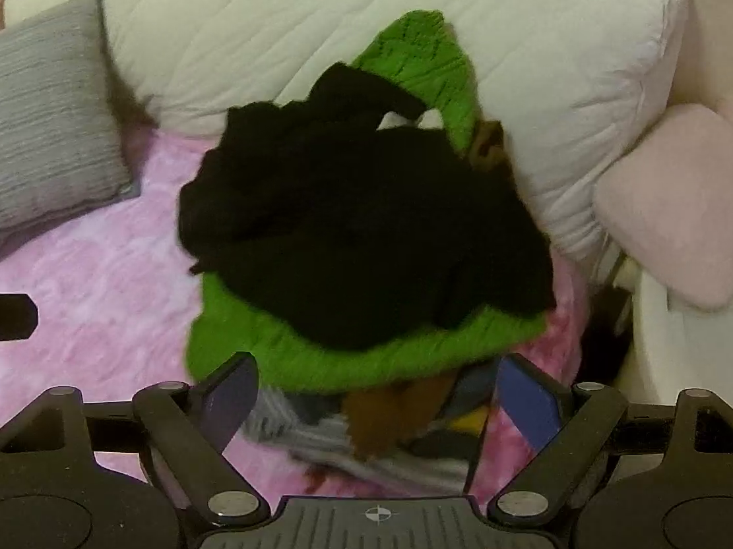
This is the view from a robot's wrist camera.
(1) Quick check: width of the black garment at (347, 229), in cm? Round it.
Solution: 19 centimeters
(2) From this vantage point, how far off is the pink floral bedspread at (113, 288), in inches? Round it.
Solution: 23 inches
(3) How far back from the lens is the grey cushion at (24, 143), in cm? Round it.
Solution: 59 centimeters
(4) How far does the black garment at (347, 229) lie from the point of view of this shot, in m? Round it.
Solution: 0.38 meters
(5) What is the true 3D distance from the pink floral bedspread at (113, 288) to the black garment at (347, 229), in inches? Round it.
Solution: 15 inches
